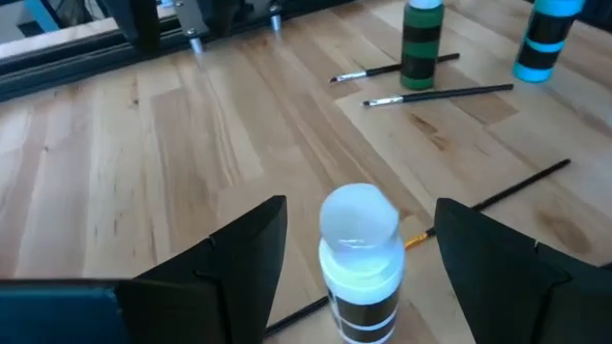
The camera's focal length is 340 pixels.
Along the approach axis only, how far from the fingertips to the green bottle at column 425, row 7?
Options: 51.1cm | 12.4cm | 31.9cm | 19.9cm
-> 19.9cm
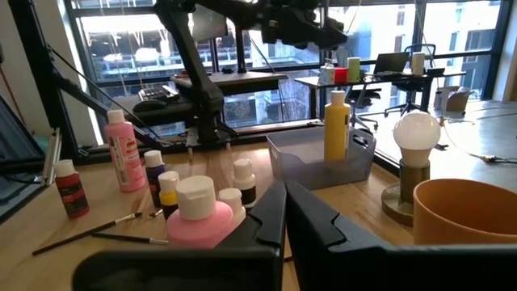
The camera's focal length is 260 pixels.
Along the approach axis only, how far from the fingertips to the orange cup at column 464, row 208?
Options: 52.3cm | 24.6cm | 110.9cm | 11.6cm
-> 11.6cm
